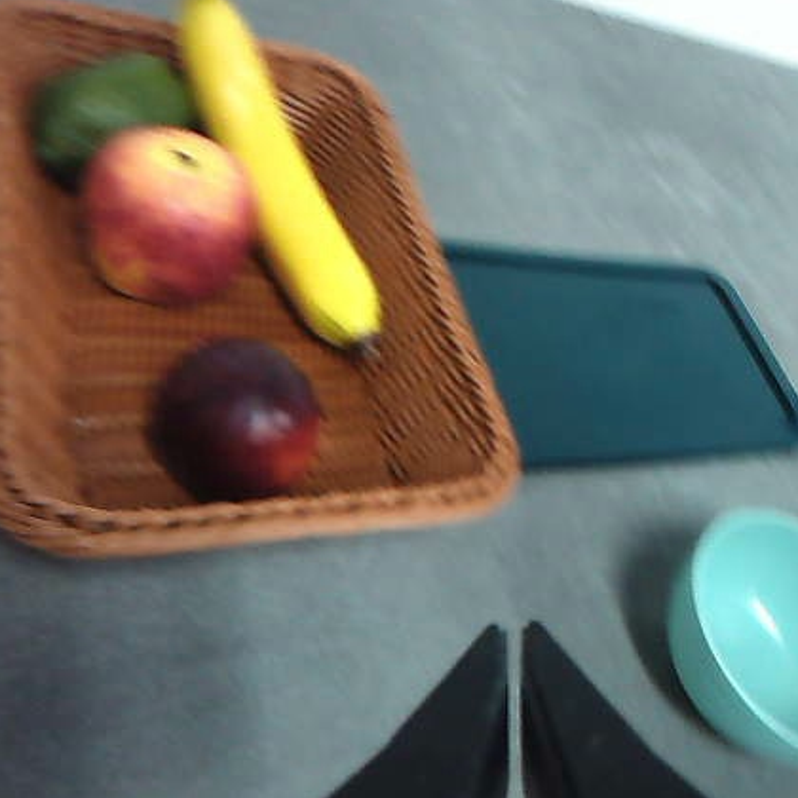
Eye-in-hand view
How far is the red-orange fruit @ <166, 213> beyond where the jaws currently end, along the gripper axis in centimetres?
25.5
How big is the sideways gap from the hand to the red-orange fruit @ <166, 213>, and which way in centimetres? Use signs: + is left.
14.2
Operator question: how far should I jog the arm left/right and up/down to center on the green fruit @ <105, 103> in centimetres? Use signs: + is left and down.
18.1, -7.7
How far ahead, along the approach direction, is the green fruit @ <105, 103> from the gripper fingers in centimetres?
30.4
